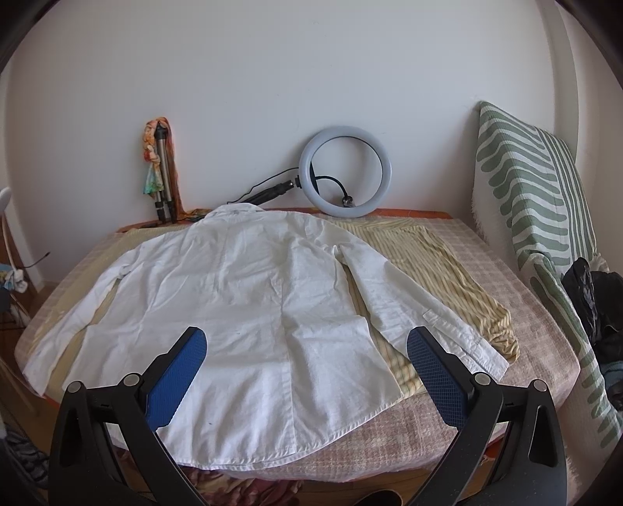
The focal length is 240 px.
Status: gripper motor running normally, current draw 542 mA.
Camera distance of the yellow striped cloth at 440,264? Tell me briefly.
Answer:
Looks like 42.3 cm.
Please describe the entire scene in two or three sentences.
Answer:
A white long-sleeved garment is spread out on a surface covered with checked fabric, with a yellowish cloth partly beneath it. A ring light and a dark stand draped with an orange patterned cloth are near the plain wall behind, and green-and-white striped fabric is on the right. Two gripper fingers with blue pads extend into the view from the bottom.
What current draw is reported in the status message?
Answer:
542 mA
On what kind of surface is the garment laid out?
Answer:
A surface covered with checked fabric
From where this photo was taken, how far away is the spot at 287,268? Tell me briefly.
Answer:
Somewhere near 40.3 cm.
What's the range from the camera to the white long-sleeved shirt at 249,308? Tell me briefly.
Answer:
Roughly 33.7 cm.
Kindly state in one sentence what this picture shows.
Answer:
The picture shows a white long-sleeved garment laid out on a cloth-covered surface in front of two blue-padded gripper fingers, with a ring light behind it.
